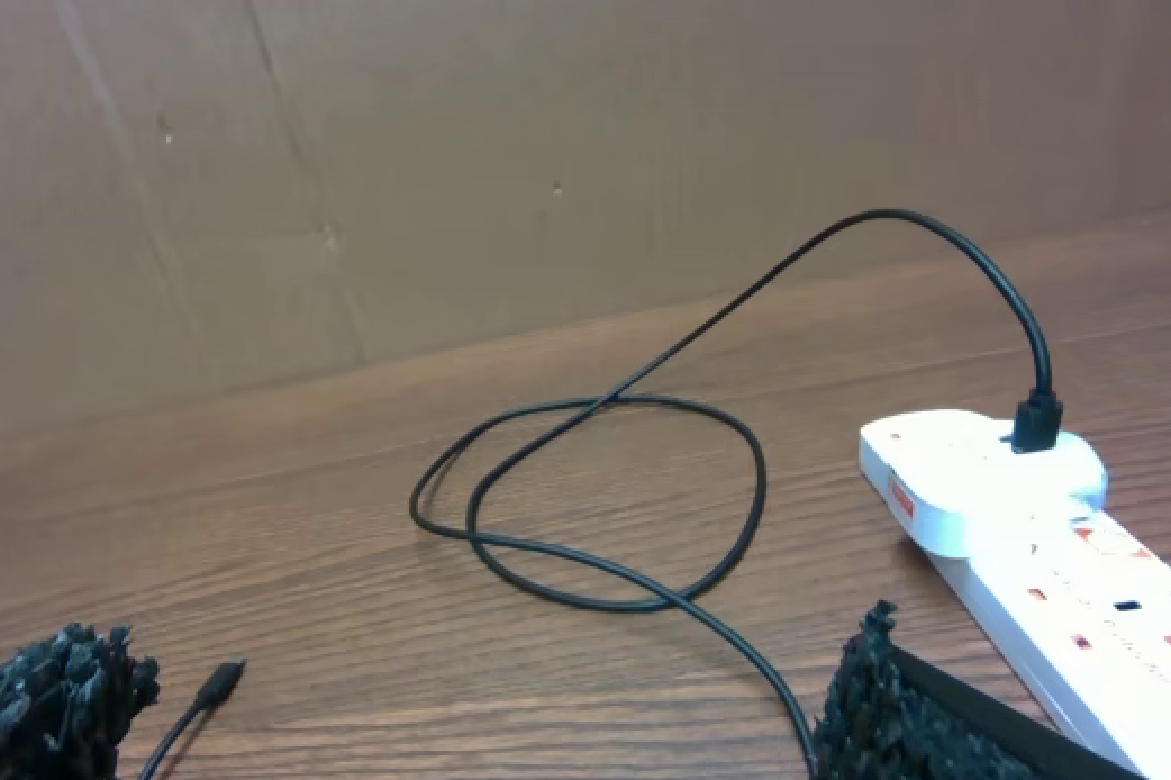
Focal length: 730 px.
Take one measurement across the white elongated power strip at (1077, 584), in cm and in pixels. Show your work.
Physical size ≈ 6.8 cm
Opposite edges: (998, 646), (1135, 539)
Size in the image = √((1135 - 998)² + (646 - 539)²) = 174 px
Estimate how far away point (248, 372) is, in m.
0.670
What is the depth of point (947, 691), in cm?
7.4
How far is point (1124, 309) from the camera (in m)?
0.452
